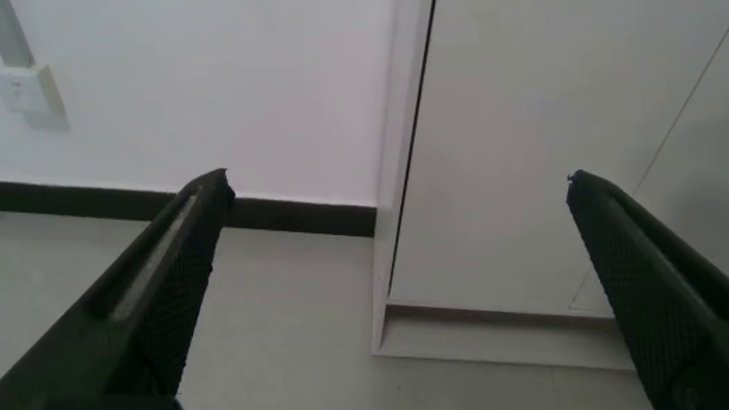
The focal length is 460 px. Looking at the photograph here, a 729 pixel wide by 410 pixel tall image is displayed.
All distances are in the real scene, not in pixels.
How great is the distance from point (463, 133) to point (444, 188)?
58 mm

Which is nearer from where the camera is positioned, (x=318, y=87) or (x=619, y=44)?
(x=619, y=44)

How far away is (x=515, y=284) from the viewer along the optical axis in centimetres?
50.7

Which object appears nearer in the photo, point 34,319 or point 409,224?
point 409,224

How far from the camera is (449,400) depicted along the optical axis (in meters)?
0.566

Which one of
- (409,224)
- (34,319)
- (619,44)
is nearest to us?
(619,44)

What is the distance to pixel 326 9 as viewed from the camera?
54.7 cm

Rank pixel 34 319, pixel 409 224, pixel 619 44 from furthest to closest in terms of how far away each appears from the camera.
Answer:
pixel 34 319
pixel 409 224
pixel 619 44

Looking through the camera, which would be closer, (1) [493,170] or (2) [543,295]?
(1) [493,170]

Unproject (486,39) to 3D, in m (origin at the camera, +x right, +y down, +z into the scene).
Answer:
(0.089, -0.121, 0.333)

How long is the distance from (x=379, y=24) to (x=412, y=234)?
0.887 ft

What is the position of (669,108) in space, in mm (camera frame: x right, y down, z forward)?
(248, -79, 368)

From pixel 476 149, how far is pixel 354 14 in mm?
263

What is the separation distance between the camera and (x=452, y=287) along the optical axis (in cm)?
50.6

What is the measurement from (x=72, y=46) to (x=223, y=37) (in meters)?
0.197

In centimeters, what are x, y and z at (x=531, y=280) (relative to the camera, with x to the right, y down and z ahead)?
(18.2, 8.3, 50.2)

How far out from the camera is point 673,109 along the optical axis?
14.51 inches

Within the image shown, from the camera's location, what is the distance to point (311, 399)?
550 mm

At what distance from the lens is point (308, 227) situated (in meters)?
0.732

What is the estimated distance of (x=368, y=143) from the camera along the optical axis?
2.143ft

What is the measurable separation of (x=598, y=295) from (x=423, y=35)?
0.377 metres

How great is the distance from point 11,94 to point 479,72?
603mm

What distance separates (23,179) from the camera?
69.4 cm
